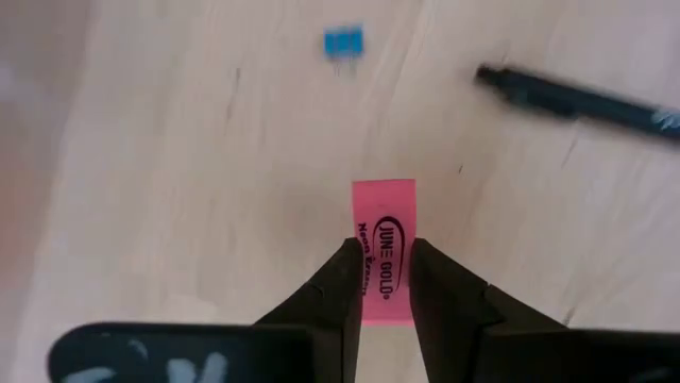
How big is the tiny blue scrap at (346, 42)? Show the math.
True size ≈ 1.6 cm
Opposite edges: (324, 44), (362, 41)
Size in pixels = √((362 - 324)² + (44 - 41)²) = 38 px
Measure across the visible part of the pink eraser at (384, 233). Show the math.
True size ≈ 4.1 cm
Opposite edges: (384, 181), (384, 323)
Size in pixels = 323 - 181 = 142 px
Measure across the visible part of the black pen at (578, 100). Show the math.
True size ≈ 1.1 cm
Opposite edges: (574, 118), (582, 88)
Size in pixels = √((582 - 574)² + (118 - 88)²) = 31 px
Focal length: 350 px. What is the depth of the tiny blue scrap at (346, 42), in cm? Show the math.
Depth = focal length · true size / size in pixels = 350 · 1.6 / 38 = 14.7 cm
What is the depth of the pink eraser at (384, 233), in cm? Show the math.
Depth = focal length · true size / size in pixels = 350 · 4.1 / 142 = 10.1 cm
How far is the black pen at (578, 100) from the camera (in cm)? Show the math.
Depth = focal length · true size / size in pixels = 350 · 1.1 / 31 = 12.4 cm
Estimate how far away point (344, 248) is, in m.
0.097
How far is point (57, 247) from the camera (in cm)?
16.3
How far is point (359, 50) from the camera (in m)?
0.141
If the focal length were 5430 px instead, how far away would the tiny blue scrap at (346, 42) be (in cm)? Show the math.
Depth = focal length · true size / size in pixels = 5430 · 1.6 / 38 = 228.6 cm
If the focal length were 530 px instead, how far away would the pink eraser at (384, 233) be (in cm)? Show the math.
Depth = focal length · true size / size in pixels = 530 · 4.1 / 142 = 15.3 cm
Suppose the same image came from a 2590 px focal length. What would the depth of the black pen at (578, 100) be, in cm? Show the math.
Depth = focal length · true size / size in pixels = 2590 · 1.1 / 31 = 91.9 cm
